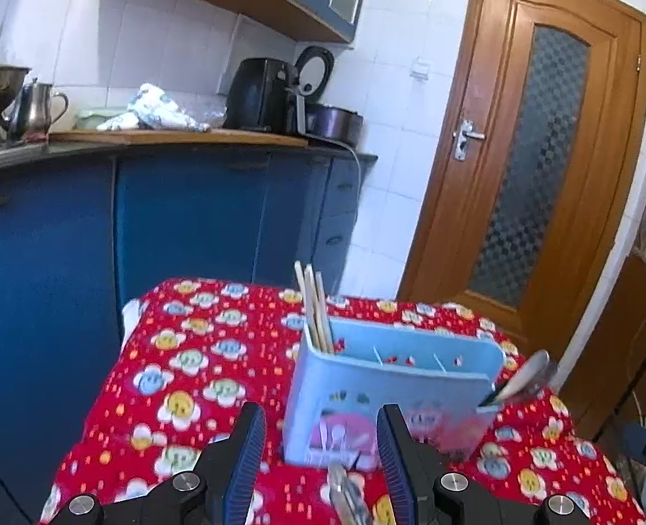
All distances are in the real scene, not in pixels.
Going straight from the spot at column 611, row 273 to the spot at column 203, row 458 covers 168.0 cm.
The z-distance from the camera to the spot at column 268, row 421 is 31.3 cm.
The distance between the lens and the spot at column 88, row 324 is 56.2 cm.
